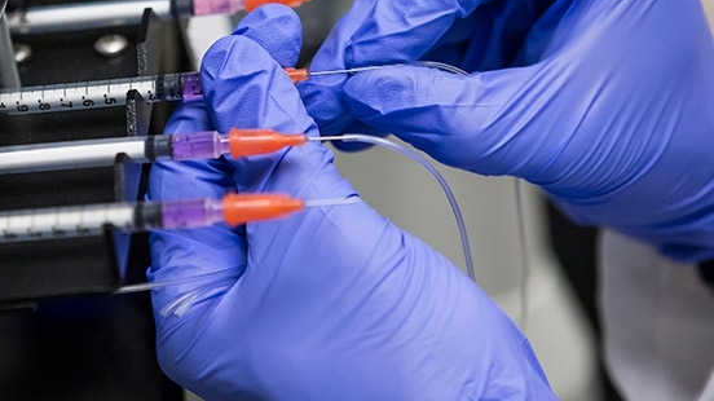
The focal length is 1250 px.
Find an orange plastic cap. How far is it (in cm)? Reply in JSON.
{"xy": [256, 207], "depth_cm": 27.8}
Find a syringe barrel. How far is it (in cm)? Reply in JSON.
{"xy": [8, 227], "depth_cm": 27.4}
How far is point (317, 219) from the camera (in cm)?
29.2
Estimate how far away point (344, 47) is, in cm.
33.8
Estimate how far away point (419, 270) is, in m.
0.297
